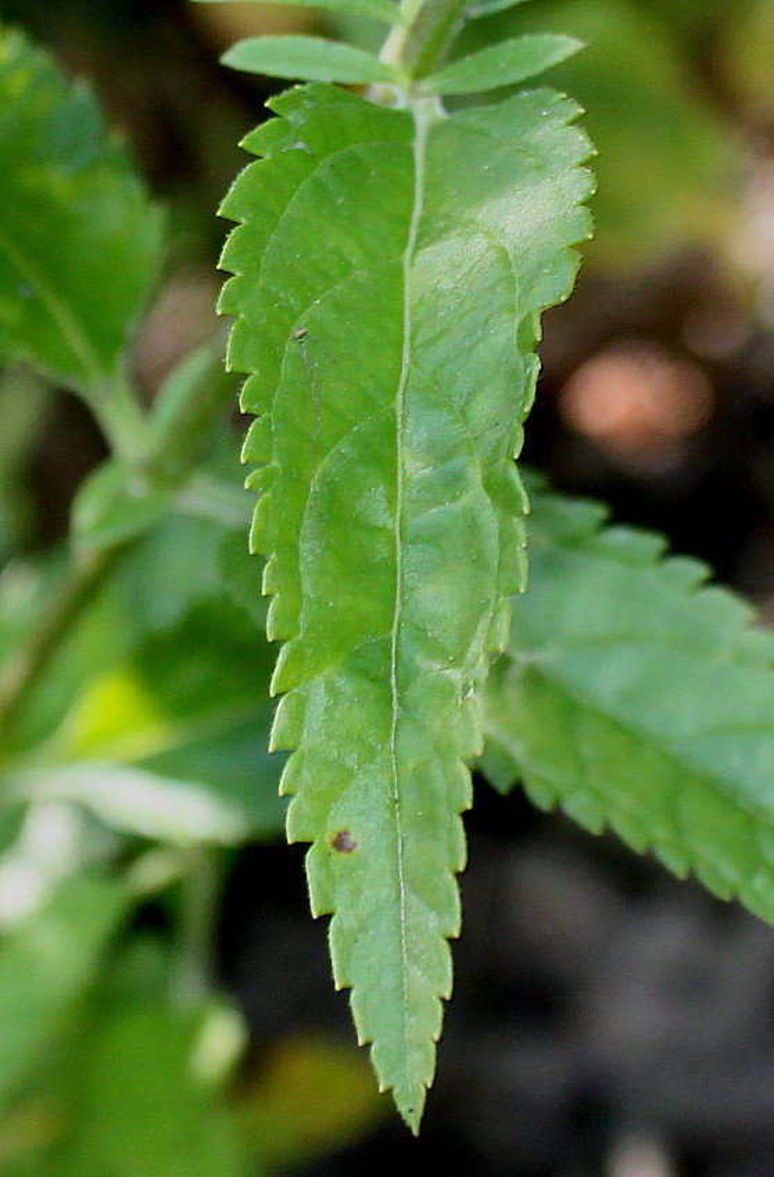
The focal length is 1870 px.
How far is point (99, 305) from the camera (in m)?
0.148
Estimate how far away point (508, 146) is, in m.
0.118
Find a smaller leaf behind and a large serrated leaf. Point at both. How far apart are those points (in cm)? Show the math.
Smaller leaf behind: at (308, 60), depth ≈ 12.1 cm
Large serrated leaf: at (396, 494), depth ≈ 11.1 cm
Gap in the image plane ≈ 2.9 cm
Depth gap = 12.1 - 11.1 = 1.0 cm
Total distance = √(gap in the image plane² + depth gap²) = √(2.9² + 1.0²) = 3.1 cm
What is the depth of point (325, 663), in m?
0.108
